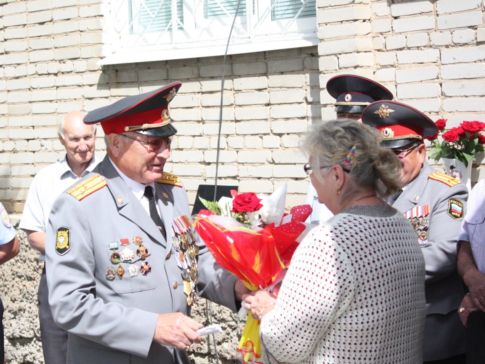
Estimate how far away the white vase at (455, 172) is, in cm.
359.4
